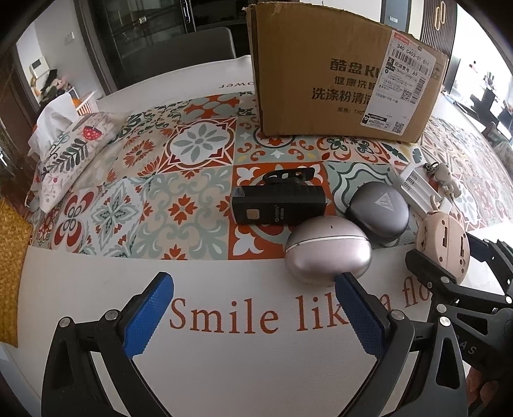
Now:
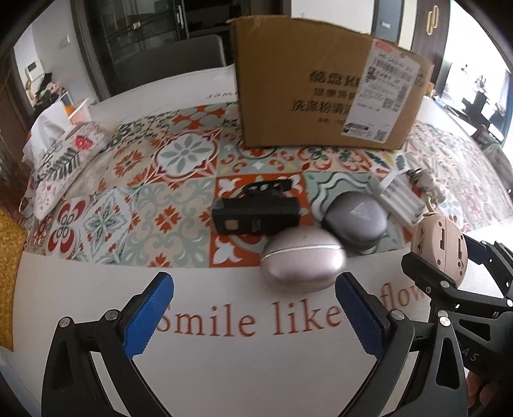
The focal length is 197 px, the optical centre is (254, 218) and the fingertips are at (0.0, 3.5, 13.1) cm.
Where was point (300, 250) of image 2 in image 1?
[325, 240]
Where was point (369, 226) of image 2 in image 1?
[393, 217]
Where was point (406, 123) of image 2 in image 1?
[422, 116]
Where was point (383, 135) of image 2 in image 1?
[401, 127]
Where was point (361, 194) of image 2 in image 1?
[383, 185]
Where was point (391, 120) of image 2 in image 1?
[408, 112]
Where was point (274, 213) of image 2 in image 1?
[298, 202]
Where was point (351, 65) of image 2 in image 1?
[371, 55]
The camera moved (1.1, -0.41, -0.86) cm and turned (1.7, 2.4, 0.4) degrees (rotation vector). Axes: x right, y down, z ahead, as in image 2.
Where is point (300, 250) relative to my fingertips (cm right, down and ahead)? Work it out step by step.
Match in image 1: (325, 240)
Lens distortion: too large to triangulate
Depth ≈ 13.1 cm
Right of the camera = (x - centre x) × depth / focal length = (300 - 254) × 13.1 / 197 = 3.1 cm
Down from the camera = (y - centre y) × depth / focal length = (250 - 218) × 13.1 / 197 = 2.1 cm
Offset = (right, down, depth) - fingertips = (3.1, 2.1, 13.1) - (0.0, 3.5, 13.1) = (3.1, -1.4, 0.0) cm
Between the fingers? maybe
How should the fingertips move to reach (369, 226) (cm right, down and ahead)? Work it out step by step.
Match in image 1: (393, 217)
Lens distortion: too large to triangulate
Depth ≈ 14.1 cm
Right of the camera ≈ 9.4 cm
Down from the camera ≈ 0.7 cm
Offset = (right, down, depth) - fingertips = (9.4, 0.7, 14.1) - (0.0, 3.5, 13.1) = (9.4, -2.8, 1.0) cm
Between the fingers? no
